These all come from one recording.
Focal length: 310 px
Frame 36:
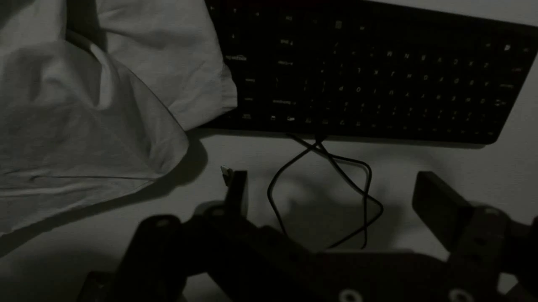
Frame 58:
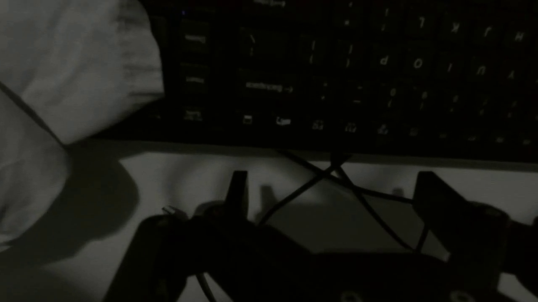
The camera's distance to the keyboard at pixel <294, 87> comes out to 159 millimeters.
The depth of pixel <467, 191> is 234 millimeters.
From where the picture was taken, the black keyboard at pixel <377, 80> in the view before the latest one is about 319 millimeters away.
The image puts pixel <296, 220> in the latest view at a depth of 226 millimeters.
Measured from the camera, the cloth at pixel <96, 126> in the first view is 247 millimeters away.
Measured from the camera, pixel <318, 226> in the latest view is 232 millimeters away.
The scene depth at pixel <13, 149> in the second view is 133 millimeters.
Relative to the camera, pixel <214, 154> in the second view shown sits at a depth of 196 millimeters.
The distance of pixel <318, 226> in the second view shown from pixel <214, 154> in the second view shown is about 97 millimeters.
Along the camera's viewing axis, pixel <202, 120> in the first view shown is 298 millimeters out.
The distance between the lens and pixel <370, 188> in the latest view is 220 millimeters.
